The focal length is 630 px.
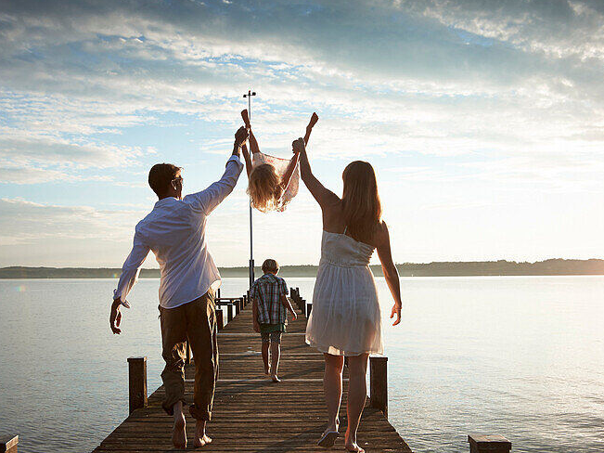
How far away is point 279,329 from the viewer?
359 inches

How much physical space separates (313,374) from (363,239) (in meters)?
5.76

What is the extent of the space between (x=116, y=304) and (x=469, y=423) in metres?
11.2

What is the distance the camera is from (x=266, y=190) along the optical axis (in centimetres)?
503

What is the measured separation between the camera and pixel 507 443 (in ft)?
11.3

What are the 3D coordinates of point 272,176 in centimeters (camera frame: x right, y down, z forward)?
(-23, -39, 502)

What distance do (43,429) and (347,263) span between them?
11.4 metres

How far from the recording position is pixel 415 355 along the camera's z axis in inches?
1019

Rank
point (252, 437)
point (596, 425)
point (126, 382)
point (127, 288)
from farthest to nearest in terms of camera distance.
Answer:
point (126, 382) > point (596, 425) > point (252, 437) > point (127, 288)

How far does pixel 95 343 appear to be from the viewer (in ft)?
99.8

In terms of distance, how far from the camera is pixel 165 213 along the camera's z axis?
4.75m

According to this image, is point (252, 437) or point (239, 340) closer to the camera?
point (252, 437)

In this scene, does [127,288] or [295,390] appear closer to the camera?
[127,288]

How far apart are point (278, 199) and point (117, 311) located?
4.98 feet

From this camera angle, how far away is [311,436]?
590 cm

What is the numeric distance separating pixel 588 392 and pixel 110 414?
1334 centimetres

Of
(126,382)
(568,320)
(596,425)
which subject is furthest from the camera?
(568,320)

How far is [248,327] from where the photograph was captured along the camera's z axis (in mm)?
20479

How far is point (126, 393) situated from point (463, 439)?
945 centimetres

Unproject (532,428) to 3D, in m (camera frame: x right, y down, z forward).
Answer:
(5.02, 4.41, 13.70)

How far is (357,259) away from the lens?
4790 mm

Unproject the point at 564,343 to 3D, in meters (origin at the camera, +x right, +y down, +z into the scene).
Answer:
(12.74, 5.71, 30.61)

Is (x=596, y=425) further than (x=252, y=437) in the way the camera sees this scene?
Yes
